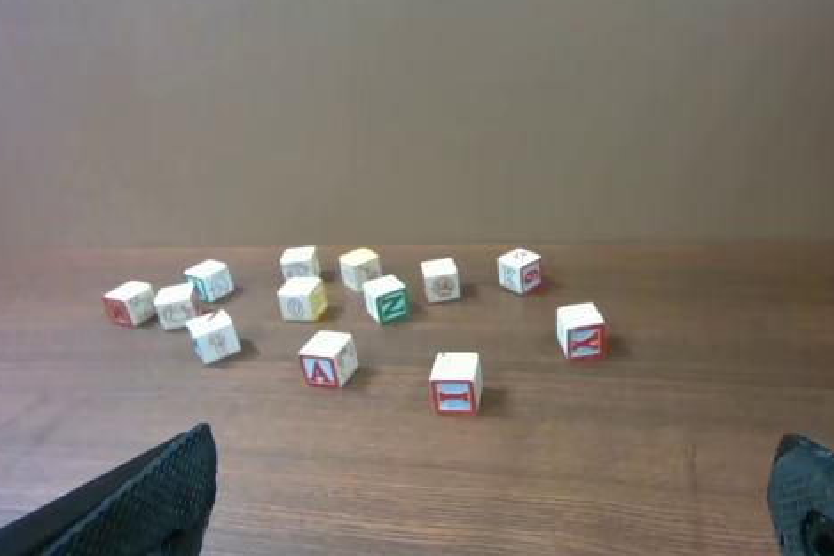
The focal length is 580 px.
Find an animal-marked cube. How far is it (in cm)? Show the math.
Pixel: (456, 368)
Endpoints: (456, 352), (456, 414)
Size in pixels = 414 - 352 = 62 px
Physical size ≈ 4.1 cm
Distance from the camera = focal length · physical size / size in pixels = 580 · 4.1 / 62 = 38.4 cm
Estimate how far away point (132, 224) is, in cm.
70.2
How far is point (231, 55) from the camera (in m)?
0.59
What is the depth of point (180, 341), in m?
0.50
